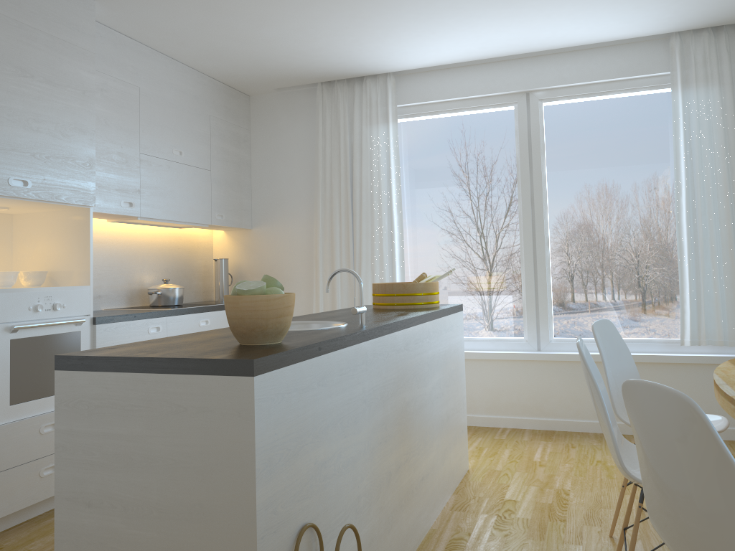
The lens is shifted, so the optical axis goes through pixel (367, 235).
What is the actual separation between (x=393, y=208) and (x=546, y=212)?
114 cm

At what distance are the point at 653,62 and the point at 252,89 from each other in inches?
121

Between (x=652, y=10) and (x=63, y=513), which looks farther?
(x=652, y=10)

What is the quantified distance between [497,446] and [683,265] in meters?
1.73

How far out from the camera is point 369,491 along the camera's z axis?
214 centimetres

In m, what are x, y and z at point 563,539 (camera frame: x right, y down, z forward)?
(0.83, 1.28, 2.68)

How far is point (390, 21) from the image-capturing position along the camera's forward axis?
12.9 ft

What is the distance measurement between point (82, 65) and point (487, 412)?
11.5 ft

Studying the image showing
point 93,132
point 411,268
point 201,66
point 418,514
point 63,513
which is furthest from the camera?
point 411,268

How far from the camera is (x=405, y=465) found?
254 cm

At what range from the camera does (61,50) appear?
10.8ft

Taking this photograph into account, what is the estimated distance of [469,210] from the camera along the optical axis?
4.87 metres

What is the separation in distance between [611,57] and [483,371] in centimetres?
243

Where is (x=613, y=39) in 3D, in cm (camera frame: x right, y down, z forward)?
(169, -135, 436)

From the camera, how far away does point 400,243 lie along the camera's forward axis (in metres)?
4.92

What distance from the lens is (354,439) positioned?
2.04m

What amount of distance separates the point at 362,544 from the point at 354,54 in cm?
337

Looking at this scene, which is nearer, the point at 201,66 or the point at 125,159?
the point at 125,159

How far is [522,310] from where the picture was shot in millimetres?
4698

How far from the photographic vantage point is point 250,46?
169 inches

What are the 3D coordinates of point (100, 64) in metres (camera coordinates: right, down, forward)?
(-1.61, -1.03, 3.83)

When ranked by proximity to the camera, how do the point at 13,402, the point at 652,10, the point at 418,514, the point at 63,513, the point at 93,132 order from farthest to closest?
the point at 652,10 > the point at 93,132 > the point at 13,402 > the point at 418,514 > the point at 63,513

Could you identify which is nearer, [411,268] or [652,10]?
[652,10]
